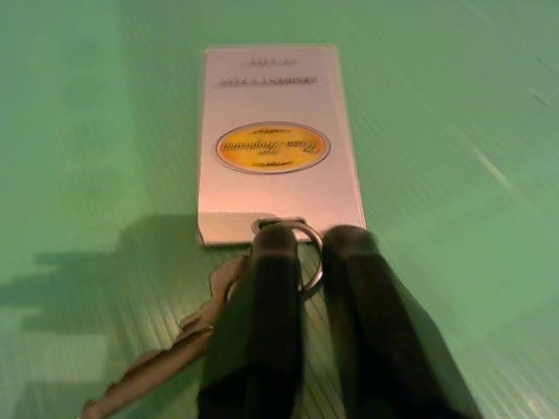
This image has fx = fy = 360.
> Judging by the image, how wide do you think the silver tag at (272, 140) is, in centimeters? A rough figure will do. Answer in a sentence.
From the image, the width of the silver tag at (272, 140) is estimated at 5 cm.
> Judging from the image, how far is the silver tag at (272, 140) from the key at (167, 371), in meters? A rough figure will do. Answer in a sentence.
A straight line from the silver tag at (272, 140) to the key at (167, 371) would be 0.07 m long.
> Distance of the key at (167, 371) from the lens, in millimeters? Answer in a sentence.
The key at (167, 371) sits 87 mm from the camera.
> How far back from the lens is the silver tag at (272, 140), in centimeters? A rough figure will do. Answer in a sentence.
From the viewpoint of this photo, the silver tag at (272, 140) is 11 cm away.
